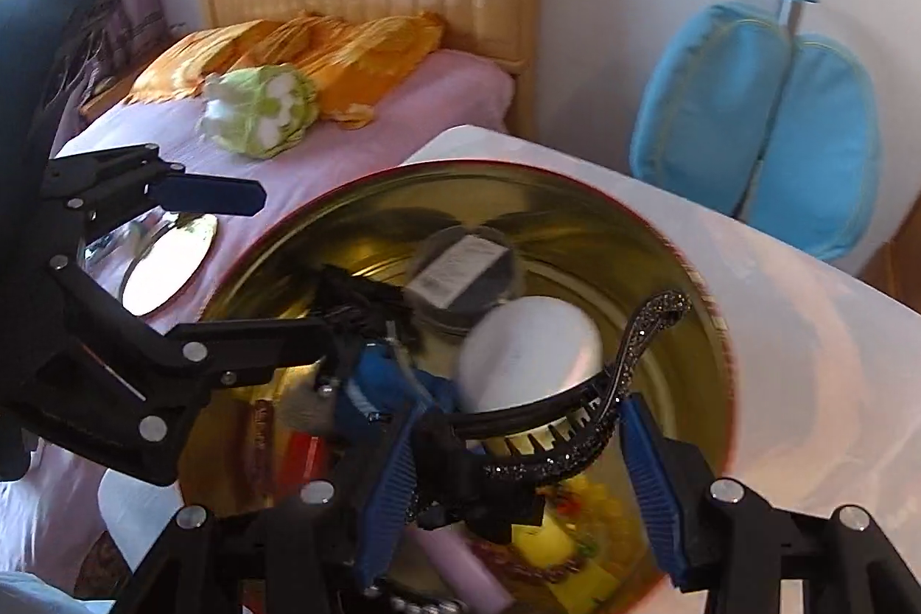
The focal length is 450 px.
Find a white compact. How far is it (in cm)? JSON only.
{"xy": [536, 346], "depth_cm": 23.8}
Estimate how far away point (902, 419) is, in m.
0.241
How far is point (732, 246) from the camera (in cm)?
34.4
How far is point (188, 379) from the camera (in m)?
0.091
